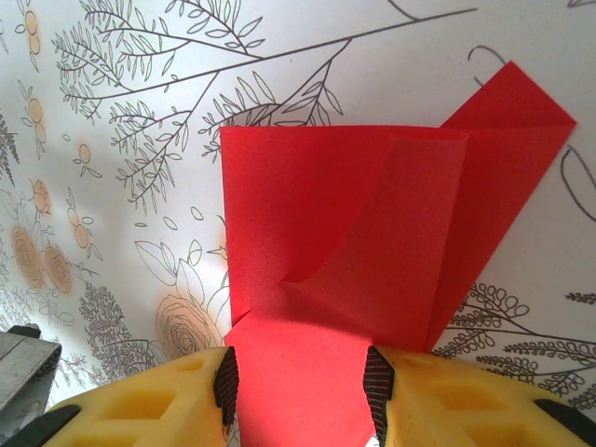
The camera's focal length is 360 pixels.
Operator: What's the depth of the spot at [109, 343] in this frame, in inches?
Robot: 7 in
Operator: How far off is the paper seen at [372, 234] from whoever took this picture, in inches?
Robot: 3 in
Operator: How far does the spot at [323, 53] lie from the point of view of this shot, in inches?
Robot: 3 in
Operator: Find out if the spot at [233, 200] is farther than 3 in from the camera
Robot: yes
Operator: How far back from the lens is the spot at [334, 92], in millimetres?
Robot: 82 mm
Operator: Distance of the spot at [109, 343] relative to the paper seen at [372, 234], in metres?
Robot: 0.16 m
